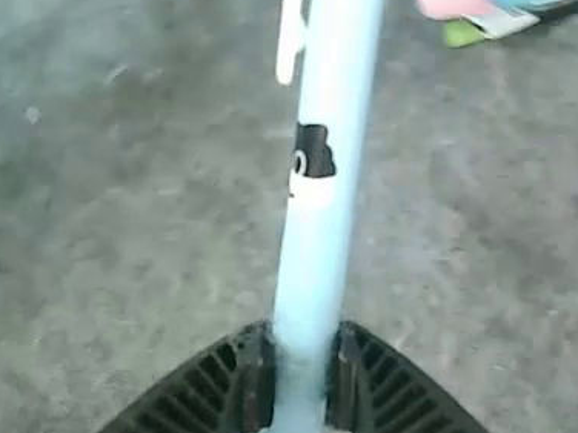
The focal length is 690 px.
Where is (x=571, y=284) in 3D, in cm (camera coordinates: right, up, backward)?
(10.9, -2.6, -26.0)

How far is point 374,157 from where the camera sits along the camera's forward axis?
255mm

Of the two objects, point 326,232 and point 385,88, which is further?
point 385,88

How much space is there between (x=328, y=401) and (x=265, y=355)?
0.01 metres

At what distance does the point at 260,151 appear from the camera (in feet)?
0.84

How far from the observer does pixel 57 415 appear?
26.9cm

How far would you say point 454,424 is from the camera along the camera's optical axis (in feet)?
0.32

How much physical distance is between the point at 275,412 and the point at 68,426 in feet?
0.56

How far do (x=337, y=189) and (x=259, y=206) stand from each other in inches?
5.62

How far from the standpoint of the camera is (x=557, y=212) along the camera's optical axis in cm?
25.7

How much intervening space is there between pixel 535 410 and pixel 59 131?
0.21 metres

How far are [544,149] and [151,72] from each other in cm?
14.7

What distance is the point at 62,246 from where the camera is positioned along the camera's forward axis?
26.1 cm

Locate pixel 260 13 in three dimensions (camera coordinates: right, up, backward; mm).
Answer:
(-10, 72, -250)

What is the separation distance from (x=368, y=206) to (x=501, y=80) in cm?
6.8

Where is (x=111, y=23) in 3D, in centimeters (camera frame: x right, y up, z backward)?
(-6.1, 6.7, -25.1)

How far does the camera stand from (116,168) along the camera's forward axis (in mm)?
257

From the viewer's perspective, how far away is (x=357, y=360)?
0.12 m

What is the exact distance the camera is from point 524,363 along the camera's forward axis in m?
0.26

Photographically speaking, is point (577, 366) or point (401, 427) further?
point (577, 366)
